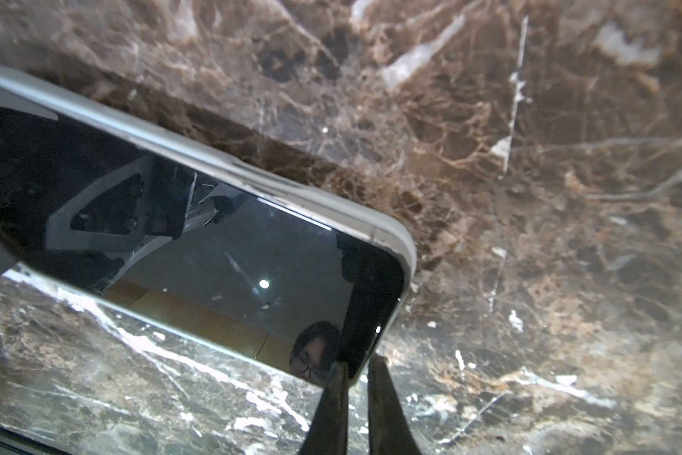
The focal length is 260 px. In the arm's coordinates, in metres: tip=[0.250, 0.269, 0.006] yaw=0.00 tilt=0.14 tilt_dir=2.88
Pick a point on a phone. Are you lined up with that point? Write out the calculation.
Phone: pixel (228, 253)
Spot straight below the gripper: (359, 339)
Error right in the image: about -0.044 m
Error up in the image: about 0.041 m
Image right, in the arm's axes = (cos(yaw), sin(yaw)) = (cos(0.00), sin(0.00)) = (1.000, 0.000)
Image up, in the arm's axes = (-sin(yaw), cos(yaw)) = (0.000, 1.000)
Move = error right * image right + error up * image up = -0.044 * (1.000, 0.000) + 0.041 * (0.000, 1.000) = (-0.044, 0.041) m
Goal = tip + move = (0.250, 0.269) + (-0.044, 0.041) = (0.206, 0.310) m
Distance to move = sqrt((-0.044)^2 + 0.041^2) = 0.060 m
Lined up (within 0.02 m)? 0.060 >= 0.02, so no
